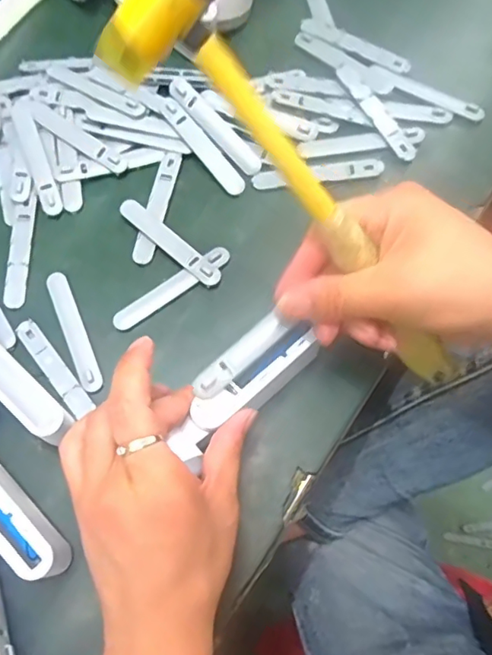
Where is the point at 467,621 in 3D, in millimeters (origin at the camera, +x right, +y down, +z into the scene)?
(190, 255, 445)

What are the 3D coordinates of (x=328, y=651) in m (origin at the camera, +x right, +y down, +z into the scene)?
(0.072, 0.280, 0.434)

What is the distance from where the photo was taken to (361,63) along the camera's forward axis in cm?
45.9

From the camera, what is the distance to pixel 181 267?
15.44 inches

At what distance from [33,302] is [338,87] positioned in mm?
282

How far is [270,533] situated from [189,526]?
0.093 meters

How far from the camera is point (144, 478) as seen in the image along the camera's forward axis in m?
0.241

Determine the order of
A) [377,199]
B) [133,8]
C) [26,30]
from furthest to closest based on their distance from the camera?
[26,30]
[377,199]
[133,8]

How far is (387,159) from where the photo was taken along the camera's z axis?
1.410ft

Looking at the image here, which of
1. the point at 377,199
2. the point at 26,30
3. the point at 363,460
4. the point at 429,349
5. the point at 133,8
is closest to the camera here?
the point at 133,8

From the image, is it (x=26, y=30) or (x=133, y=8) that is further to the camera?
(x=26, y=30)

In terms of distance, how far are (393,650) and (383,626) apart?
0.024 m

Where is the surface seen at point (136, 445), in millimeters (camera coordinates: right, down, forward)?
(-51, 56, 242)

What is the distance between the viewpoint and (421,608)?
1.452 ft

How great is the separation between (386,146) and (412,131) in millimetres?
24

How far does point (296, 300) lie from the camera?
0.300 m

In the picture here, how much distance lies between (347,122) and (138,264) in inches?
7.50

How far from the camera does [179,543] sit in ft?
0.800

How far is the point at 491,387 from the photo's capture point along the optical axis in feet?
1.348

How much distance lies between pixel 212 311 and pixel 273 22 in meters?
0.265

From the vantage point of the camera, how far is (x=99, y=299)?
1.267 ft

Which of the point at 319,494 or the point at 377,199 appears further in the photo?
the point at 319,494

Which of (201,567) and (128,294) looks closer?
(201,567)
